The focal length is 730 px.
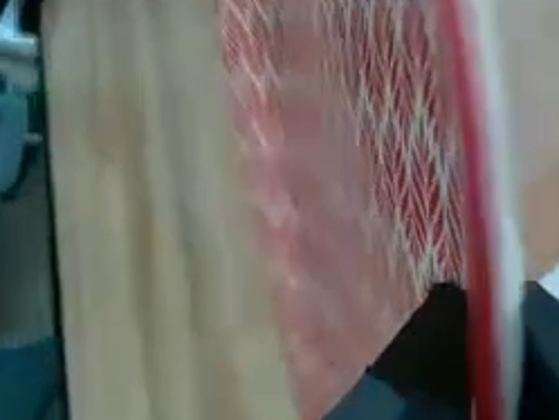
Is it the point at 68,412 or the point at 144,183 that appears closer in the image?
the point at 144,183

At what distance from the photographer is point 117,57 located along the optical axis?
42.3 cm

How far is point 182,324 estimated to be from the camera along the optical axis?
0.328 meters

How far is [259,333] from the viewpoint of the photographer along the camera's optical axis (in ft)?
0.904

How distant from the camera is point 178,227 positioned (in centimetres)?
34.0

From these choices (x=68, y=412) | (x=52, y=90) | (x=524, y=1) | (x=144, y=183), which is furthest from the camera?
(x=52, y=90)

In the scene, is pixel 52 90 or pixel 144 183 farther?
pixel 52 90

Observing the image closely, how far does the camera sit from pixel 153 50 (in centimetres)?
38.3

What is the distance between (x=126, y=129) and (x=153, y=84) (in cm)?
3.4

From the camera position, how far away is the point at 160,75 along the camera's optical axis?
1.221ft

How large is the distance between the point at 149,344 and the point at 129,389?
30mm

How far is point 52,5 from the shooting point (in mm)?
535

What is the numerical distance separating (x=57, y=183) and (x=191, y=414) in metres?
0.226

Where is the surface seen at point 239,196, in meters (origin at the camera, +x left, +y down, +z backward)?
(0.014, -0.005, -0.298)

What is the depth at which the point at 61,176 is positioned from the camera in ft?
1.580

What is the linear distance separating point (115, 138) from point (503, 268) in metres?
0.357

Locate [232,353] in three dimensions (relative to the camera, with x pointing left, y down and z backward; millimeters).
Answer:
(17, 55, -290)

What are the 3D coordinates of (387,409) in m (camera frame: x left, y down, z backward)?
(-0.010, 0.018, -0.066)

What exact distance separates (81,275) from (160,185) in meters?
0.103

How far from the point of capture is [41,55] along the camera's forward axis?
0.545 meters

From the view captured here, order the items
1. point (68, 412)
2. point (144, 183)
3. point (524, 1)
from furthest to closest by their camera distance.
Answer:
point (68, 412), point (144, 183), point (524, 1)
